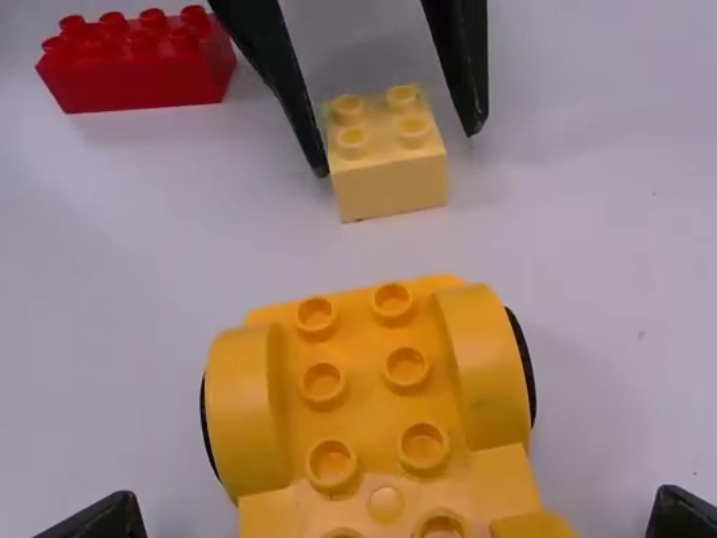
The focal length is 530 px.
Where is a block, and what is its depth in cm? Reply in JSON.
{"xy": [384, 141], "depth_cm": 14.4}
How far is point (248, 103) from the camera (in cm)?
19.8
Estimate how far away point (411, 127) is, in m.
0.146
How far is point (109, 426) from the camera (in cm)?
12.5
